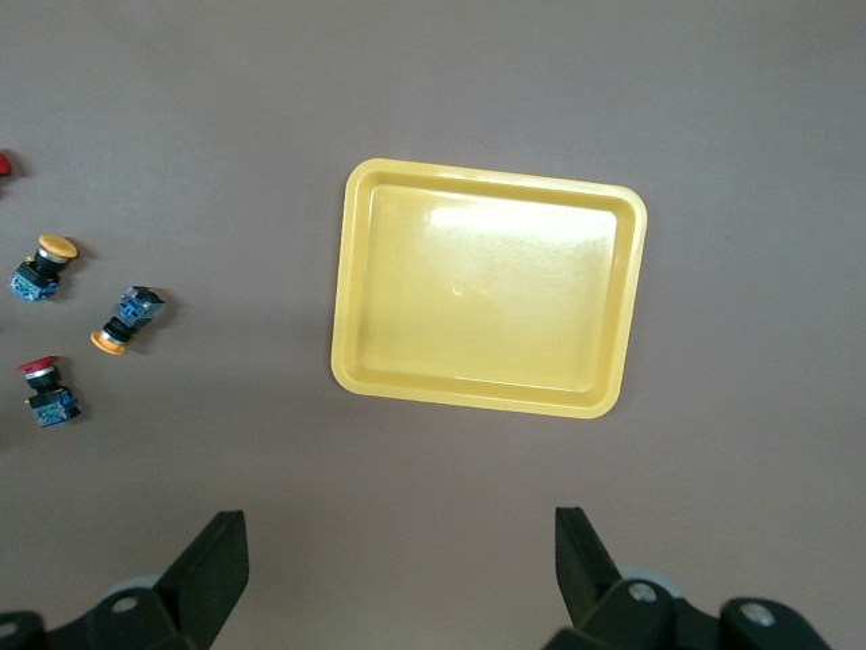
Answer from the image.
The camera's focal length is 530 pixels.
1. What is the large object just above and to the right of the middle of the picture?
It is a yellow rectangular tray with rounded corners.
2. The yellow tray at (487,290) — how wide is it in reality? (in cm) Use a full sentence.
The yellow tray at (487,290) measures 33.3 cm across.
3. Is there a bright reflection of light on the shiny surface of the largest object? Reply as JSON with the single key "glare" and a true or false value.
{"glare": true}
4. Find the depth of the yellow tray at (487,290). (in cm) Use a full sentence.
The picture puts the yellow tray at (487,290) at a depth of 61.0 cm.
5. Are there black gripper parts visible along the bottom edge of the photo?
Yes, there are.
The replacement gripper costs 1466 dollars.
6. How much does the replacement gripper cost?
The replacement gripper costs 1466 dollars.
